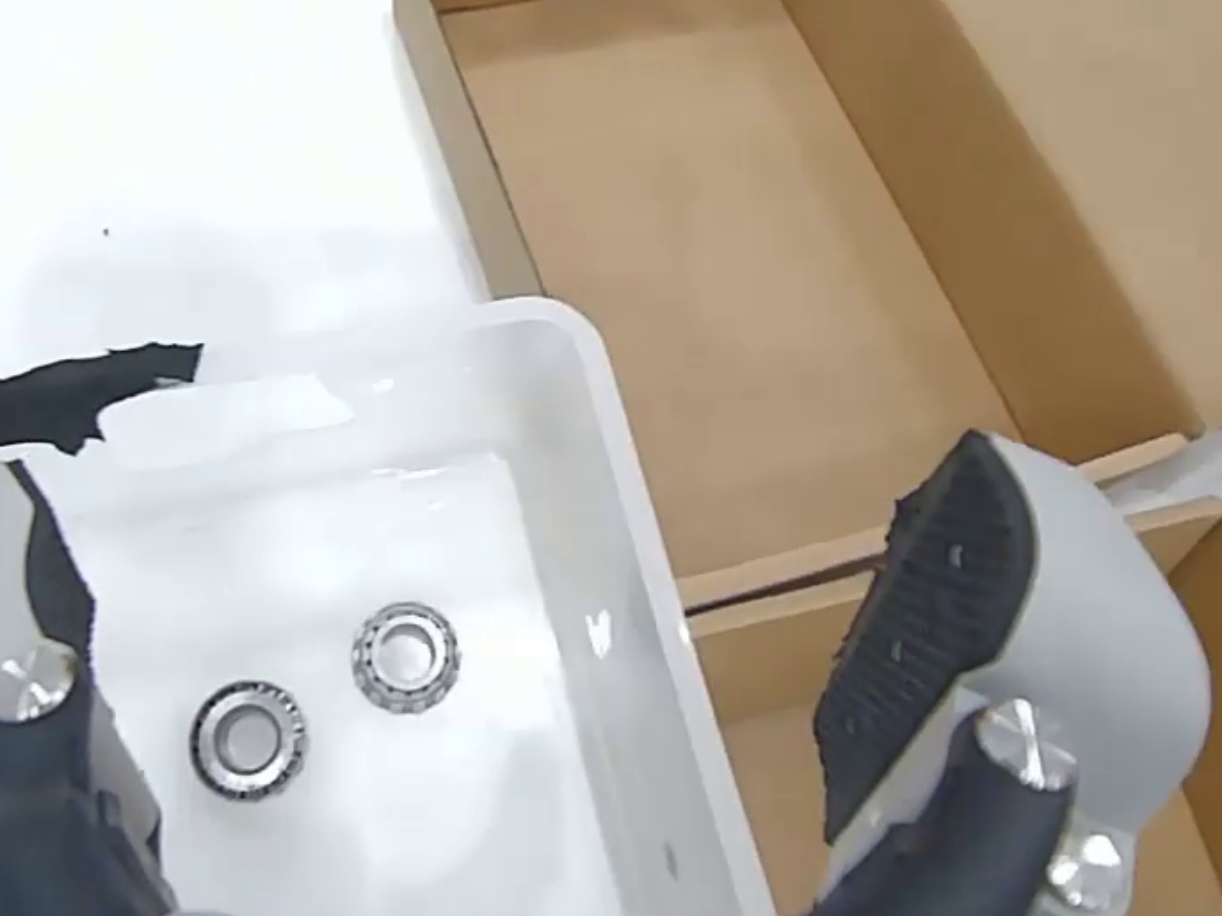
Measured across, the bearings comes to 0.037 metres.
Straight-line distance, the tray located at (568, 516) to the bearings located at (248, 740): 0.130 metres.
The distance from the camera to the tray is 0.288 metres.
